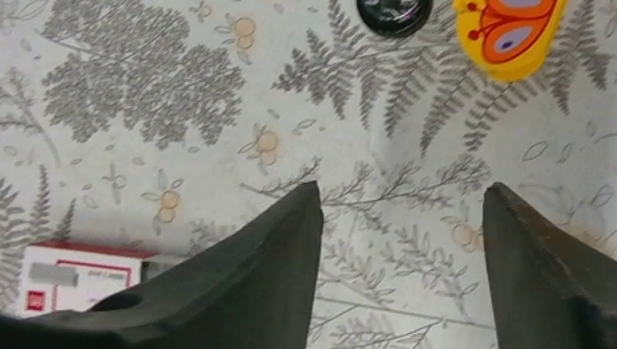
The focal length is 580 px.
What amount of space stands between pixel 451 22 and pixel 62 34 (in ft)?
0.710

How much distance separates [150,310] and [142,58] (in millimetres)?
266

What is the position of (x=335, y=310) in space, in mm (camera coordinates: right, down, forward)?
(14, 64, 281)

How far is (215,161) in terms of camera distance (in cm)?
30.5

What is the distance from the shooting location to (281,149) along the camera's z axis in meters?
0.292

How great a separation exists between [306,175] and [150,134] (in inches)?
3.51

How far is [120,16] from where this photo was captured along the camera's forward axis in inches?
12.86

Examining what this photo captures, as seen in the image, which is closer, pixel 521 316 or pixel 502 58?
pixel 521 316

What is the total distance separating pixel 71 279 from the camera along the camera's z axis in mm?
316

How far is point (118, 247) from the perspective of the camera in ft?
1.067

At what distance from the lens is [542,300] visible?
0.265ft

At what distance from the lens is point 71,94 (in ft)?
1.107

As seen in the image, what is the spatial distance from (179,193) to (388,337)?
12.8 centimetres

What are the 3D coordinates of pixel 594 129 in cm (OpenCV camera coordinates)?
(12.5, -1.9, 23.7)

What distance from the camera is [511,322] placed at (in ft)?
0.358

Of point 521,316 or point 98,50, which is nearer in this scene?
point 521,316

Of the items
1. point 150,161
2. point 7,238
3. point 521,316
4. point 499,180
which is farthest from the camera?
point 7,238

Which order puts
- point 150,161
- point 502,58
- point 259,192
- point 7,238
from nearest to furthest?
point 502,58 < point 259,192 < point 150,161 < point 7,238

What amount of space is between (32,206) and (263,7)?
0.168 metres

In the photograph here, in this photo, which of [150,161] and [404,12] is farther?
[150,161]

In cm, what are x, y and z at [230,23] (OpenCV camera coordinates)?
(-3.9, -7.8, 30.3)

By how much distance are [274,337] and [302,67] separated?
20.2cm

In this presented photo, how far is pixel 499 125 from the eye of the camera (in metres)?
0.252
